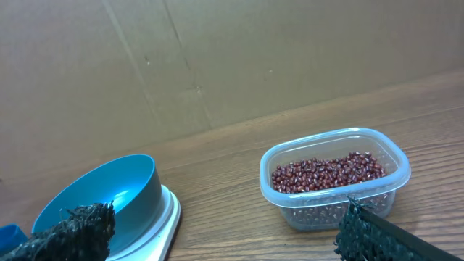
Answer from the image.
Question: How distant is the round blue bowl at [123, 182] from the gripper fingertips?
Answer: ~0.365 m

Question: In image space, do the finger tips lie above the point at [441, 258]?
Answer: yes

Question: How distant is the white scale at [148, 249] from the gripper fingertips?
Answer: ~0.272 m

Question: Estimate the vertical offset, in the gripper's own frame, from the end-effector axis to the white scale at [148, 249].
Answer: down 0.203 m

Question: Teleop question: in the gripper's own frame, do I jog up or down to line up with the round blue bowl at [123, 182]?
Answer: down

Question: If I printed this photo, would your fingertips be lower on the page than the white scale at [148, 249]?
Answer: no

